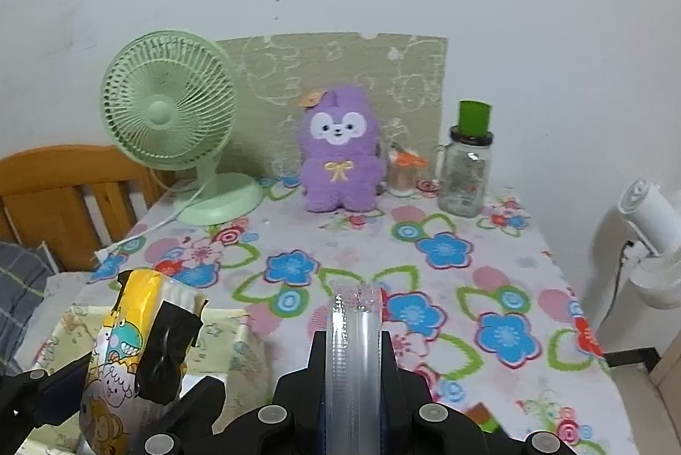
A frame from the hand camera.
width of the purple plush, in cm? Answer in a sentence. -> The estimated width of the purple plush is 12.6 cm.
